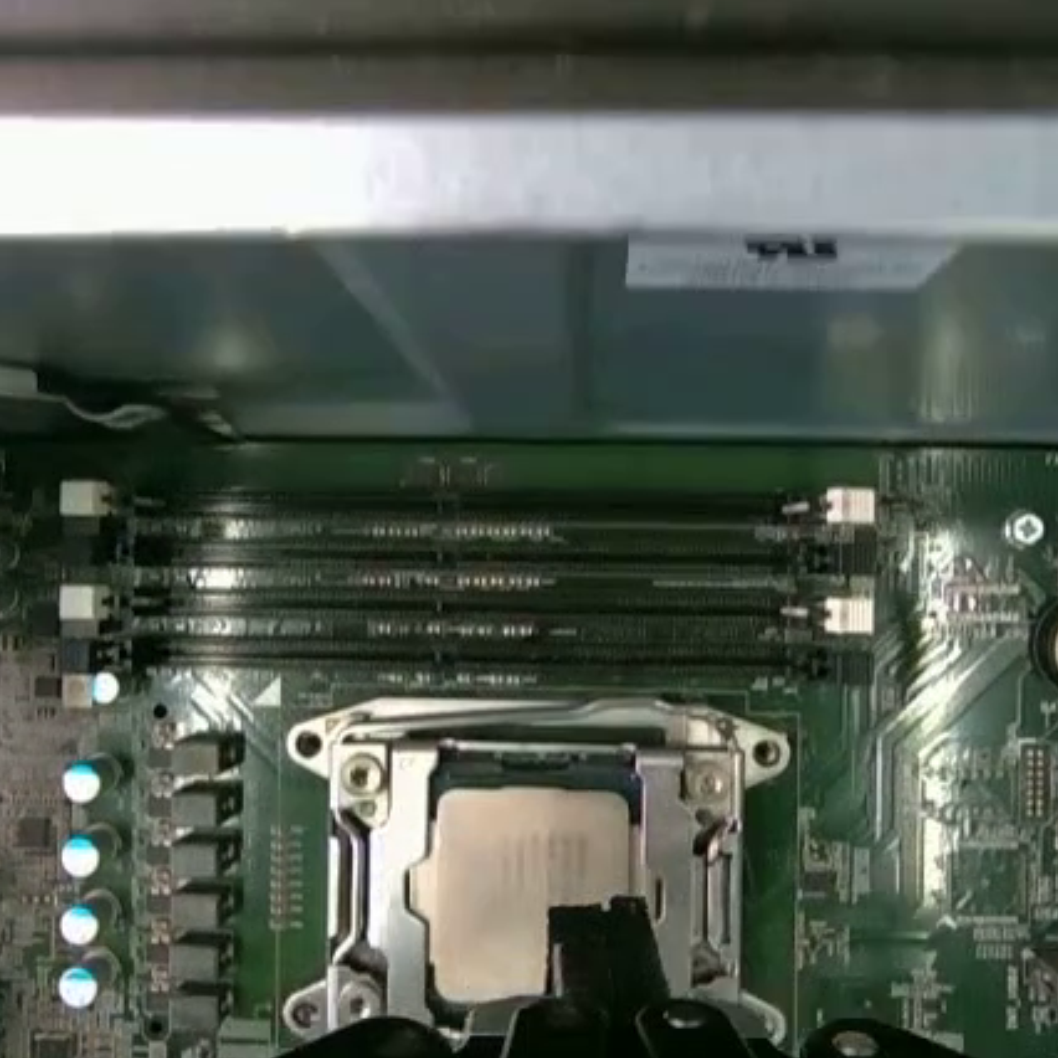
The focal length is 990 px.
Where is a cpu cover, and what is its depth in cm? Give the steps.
Pixel: (378, 885)
Edge pixels: (330, 867), (744, 870)
Size in the image = √((744 − 330)² + (870 − 867)²) = 414 px
Physical size ≈ 8.3 cm
Distance from the camera = focal length × physical size / size in the image = 990 × 8.3 / 414 = 19.8 cm
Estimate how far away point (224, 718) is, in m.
0.204
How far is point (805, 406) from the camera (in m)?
0.167
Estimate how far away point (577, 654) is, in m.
0.201
